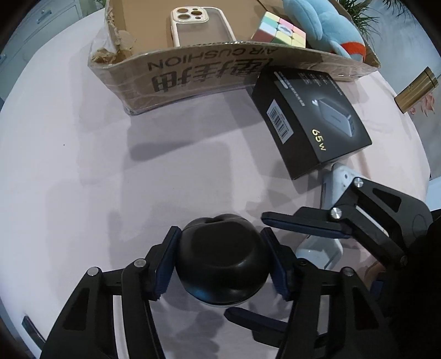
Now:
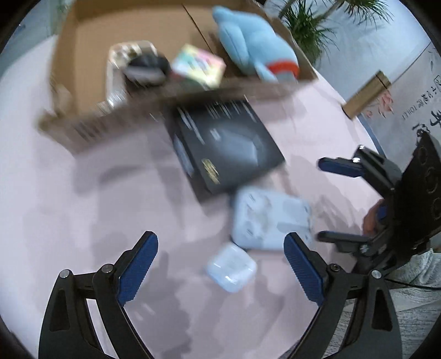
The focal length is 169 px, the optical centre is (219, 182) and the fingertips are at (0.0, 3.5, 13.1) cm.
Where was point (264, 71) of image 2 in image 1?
[341, 49]
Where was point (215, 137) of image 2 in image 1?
[314, 104]
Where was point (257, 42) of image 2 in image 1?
[328, 20]
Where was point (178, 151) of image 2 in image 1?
[270, 117]
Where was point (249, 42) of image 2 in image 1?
[321, 19]
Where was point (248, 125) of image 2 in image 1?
[338, 99]
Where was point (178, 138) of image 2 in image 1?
[274, 100]
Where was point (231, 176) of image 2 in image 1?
[334, 146]
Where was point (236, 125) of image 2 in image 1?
[328, 96]
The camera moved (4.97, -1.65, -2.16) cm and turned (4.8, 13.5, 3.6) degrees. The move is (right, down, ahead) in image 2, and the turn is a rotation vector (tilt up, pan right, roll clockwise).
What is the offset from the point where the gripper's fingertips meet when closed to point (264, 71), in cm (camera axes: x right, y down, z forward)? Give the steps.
In image 1: (341, 49)
Lens distortion: too large to triangulate
Estimated depth ≈ 19.2 cm
Right of the camera ≈ 6.3 cm
Down from the camera ≈ -15.3 cm
Offset = (right, down, depth) - fingertips = (6.3, -15.3, 19.2) - (0.0, 3.5, 13.1) = (6.3, -18.8, 6.1) cm
Between the fingers? no
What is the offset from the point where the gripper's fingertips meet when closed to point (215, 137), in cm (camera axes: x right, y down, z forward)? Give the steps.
In image 1: (314, 104)
Lens distortion: too large to triangulate
Estimated depth ≈ 15.5 cm
Right of the camera = (x - centre x) · depth / focal length = (215 - 219) · 15.5 / 169 = -0.4 cm
Down from the camera = (y - centre y) · depth / focal length = (137 - 182) · 15.5 / 169 = -4.1 cm
Offset = (right, down, depth) - fingertips = (-0.4, -4.1, 15.5) - (0.0, 3.5, 13.1) = (-0.4, -7.6, 2.4) cm
Between the fingers? no
